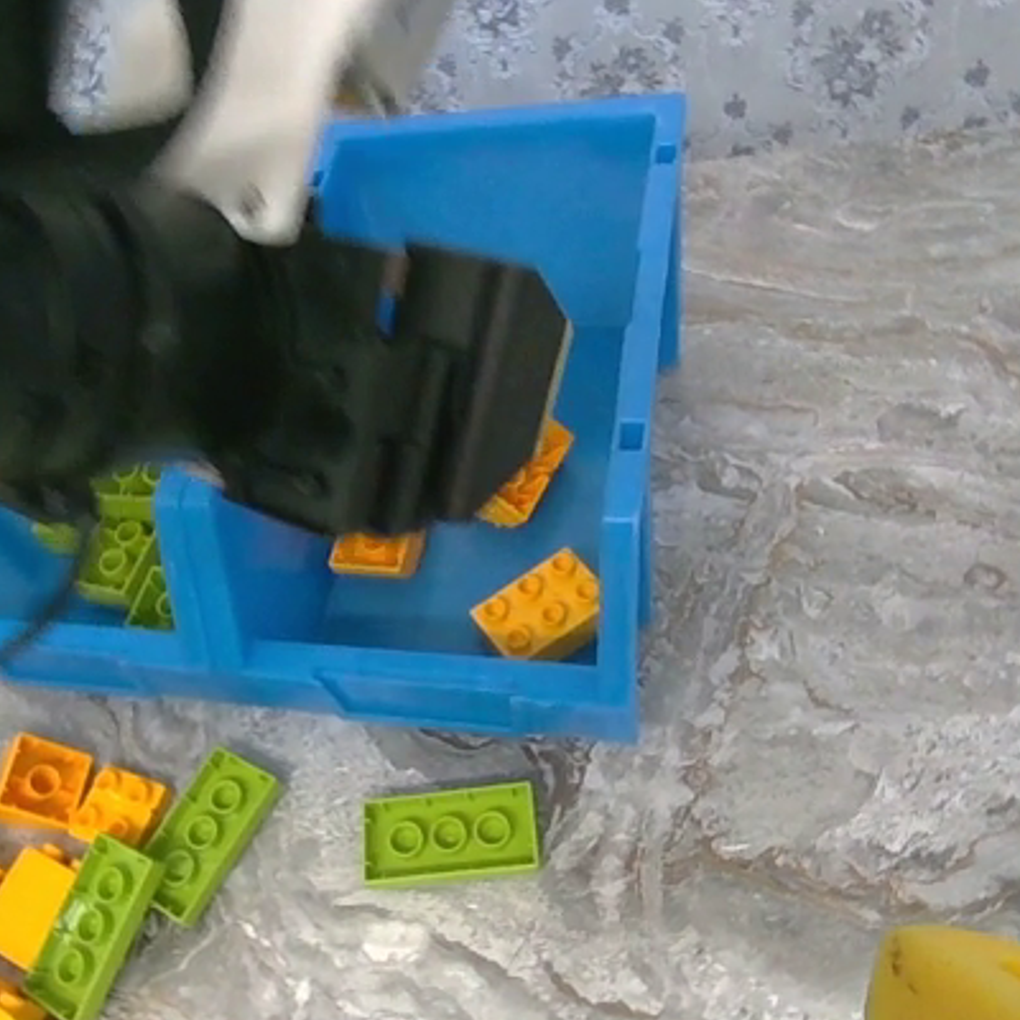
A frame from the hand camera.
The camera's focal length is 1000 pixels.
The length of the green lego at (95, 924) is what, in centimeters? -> Approx. 6.3 centimeters.
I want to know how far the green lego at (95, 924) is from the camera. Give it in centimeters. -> Approx. 37.3 centimeters.
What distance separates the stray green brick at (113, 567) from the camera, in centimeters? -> Approx. 45.4 centimeters.
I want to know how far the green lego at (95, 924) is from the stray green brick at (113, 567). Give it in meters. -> Approx. 0.160 meters.
